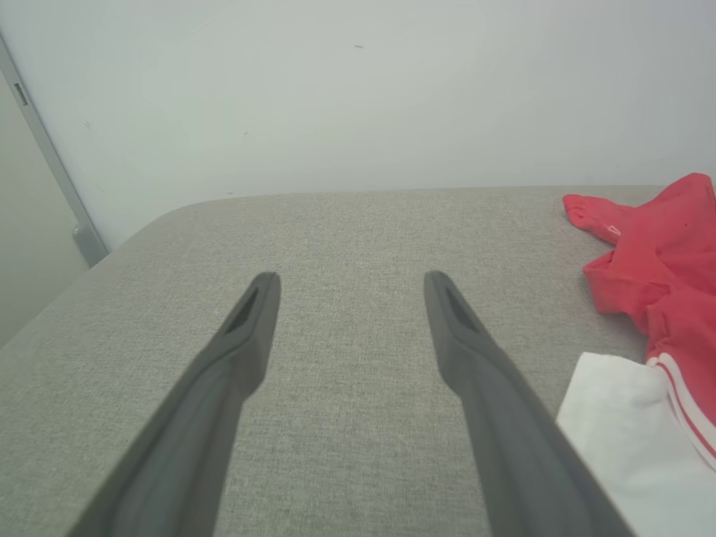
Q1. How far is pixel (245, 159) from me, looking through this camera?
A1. 0.671 m.

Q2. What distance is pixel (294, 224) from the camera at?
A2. 0.417 m.

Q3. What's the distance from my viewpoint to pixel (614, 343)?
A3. 0.228 m.

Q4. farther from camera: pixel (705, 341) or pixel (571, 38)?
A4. Pixel (571, 38).

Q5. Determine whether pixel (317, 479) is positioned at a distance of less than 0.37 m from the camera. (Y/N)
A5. Y.

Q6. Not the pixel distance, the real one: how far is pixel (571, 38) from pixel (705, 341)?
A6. 0.486 m.

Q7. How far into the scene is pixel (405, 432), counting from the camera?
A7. 0.200 m.

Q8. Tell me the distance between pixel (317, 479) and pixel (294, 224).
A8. 0.284 m.

